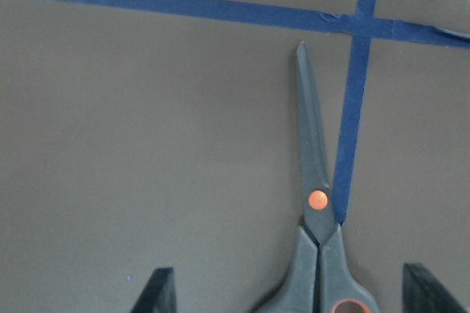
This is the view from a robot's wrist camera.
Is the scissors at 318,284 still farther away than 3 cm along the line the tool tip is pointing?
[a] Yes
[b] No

a

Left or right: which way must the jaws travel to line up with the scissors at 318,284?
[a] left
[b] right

b

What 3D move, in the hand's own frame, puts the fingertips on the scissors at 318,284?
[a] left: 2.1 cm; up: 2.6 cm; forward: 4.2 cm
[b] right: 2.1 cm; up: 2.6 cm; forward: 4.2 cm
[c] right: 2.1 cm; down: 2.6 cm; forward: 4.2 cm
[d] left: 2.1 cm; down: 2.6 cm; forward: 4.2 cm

c

